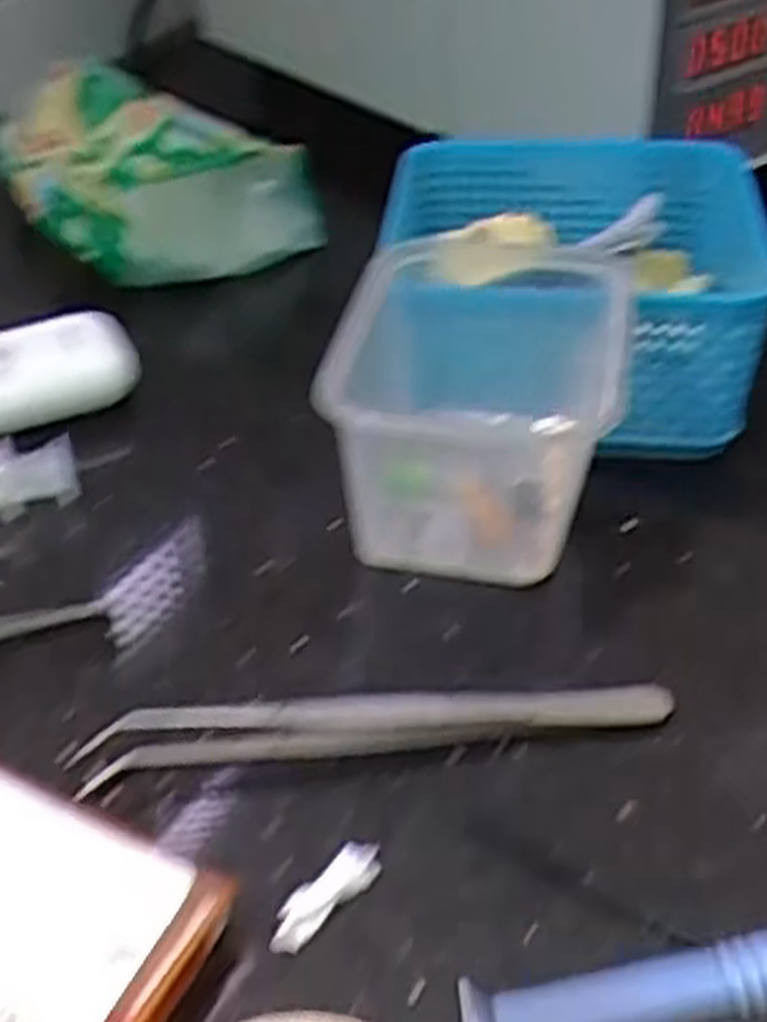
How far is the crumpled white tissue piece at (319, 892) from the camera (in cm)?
24.7
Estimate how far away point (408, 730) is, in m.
0.269
